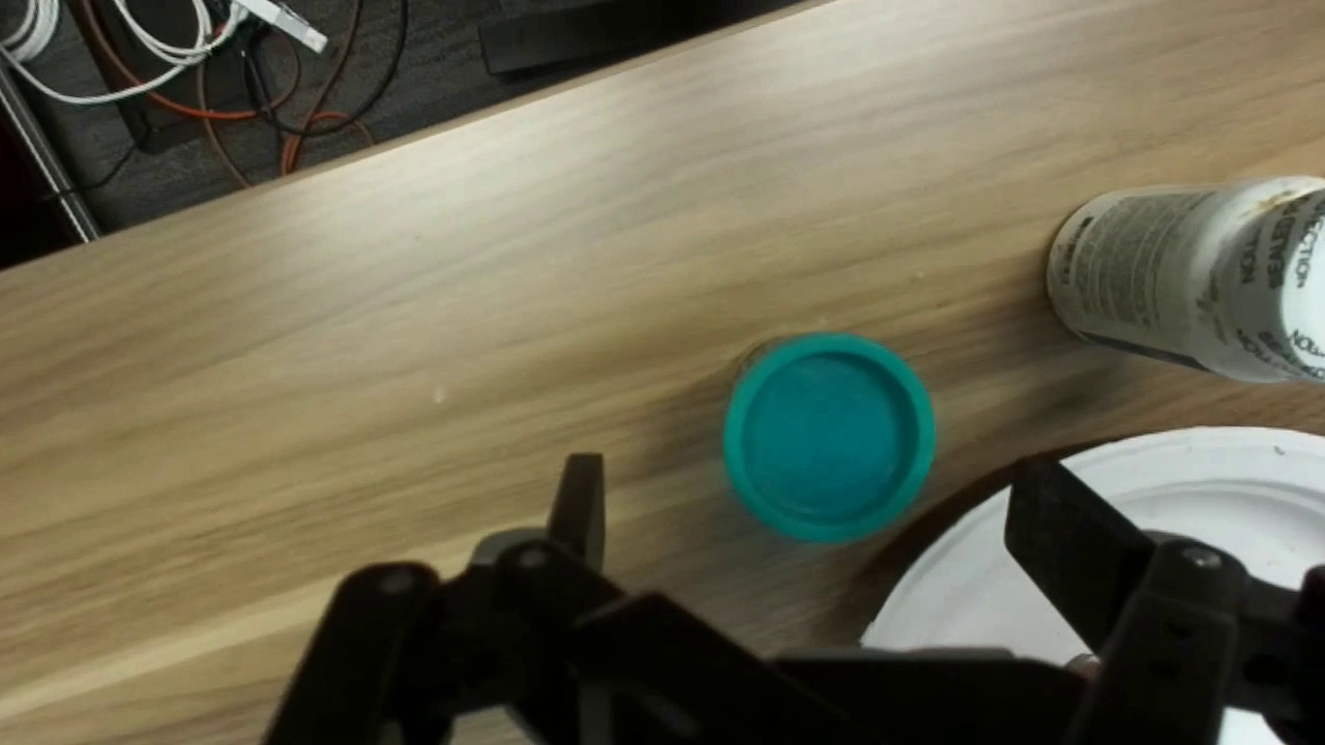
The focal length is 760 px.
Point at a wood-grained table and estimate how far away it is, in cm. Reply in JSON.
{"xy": [467, 310], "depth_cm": 22.9}
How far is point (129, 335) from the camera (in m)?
0.228
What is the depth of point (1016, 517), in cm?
15.7
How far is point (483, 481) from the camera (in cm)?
23.8
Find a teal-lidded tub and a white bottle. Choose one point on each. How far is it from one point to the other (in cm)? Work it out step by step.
Teal-lidded tub: at (827, 441), depth ≈ 18.5 cm
White bottle: at (1170, 278), depth ≈ 17.5 cm
Difference across the image ≈ 8.6 cm
Depth difference = 18.5 − 17.5 = 1.0 cm
Straight-line distance = √(difference across the image² + depth difference²) = √(8.6² + 1.0²) = 8.7 cm
